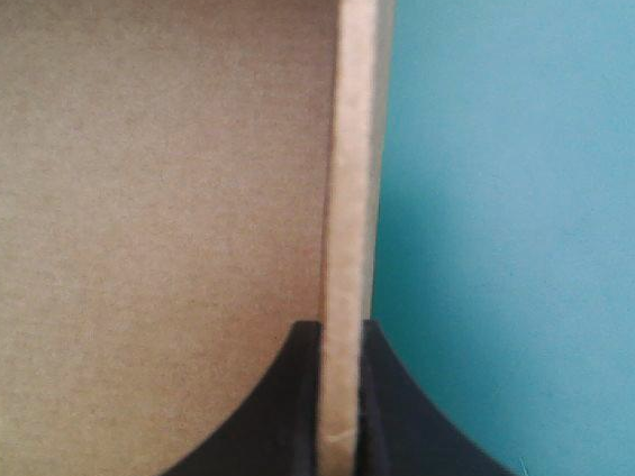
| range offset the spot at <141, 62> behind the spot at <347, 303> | 9.5 centimetres |
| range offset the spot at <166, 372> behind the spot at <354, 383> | 10.1 centimetres |
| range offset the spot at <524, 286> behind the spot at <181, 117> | 10.7 centimetres |
